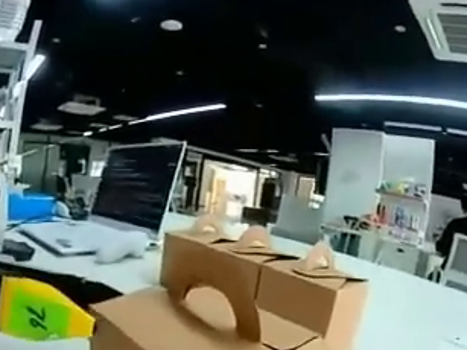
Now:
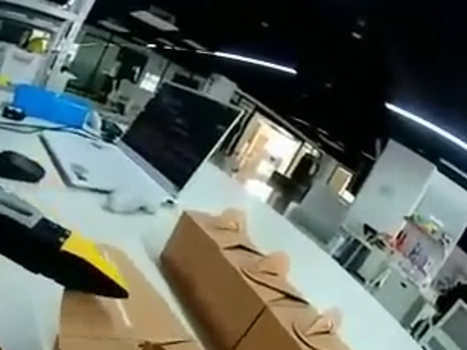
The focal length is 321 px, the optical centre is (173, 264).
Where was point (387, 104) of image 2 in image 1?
[315, 97]
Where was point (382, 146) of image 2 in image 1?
[329, 139]
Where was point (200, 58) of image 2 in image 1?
[135, 129]
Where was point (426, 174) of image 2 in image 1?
[378, 143]
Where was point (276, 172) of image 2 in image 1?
[245, 208]
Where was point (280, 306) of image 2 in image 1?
[275, 263]
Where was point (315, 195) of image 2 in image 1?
[287, 209]
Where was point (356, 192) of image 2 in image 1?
[324, 191]
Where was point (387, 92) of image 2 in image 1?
[310, 85]
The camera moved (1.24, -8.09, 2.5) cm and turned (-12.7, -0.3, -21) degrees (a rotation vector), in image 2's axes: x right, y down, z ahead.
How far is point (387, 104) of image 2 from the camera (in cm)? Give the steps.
Same point in image 1: (315, 97)
Lens distortion: too large to triangulate
Depth: about 323.2 cm
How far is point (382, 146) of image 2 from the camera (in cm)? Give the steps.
Same point in image 1: (329, 139)
Lens distortion: too large to triangulate
Depth: about 435.4 cm
